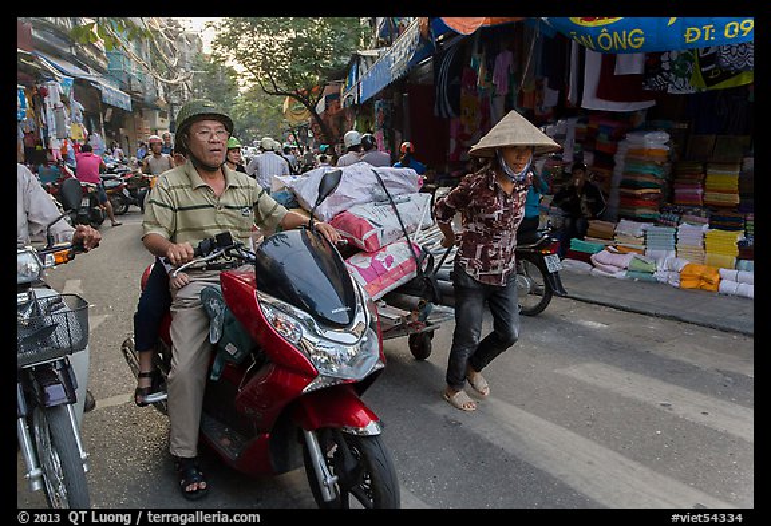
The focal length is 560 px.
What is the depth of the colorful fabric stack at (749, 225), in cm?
637.1
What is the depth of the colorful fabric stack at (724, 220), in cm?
646.5
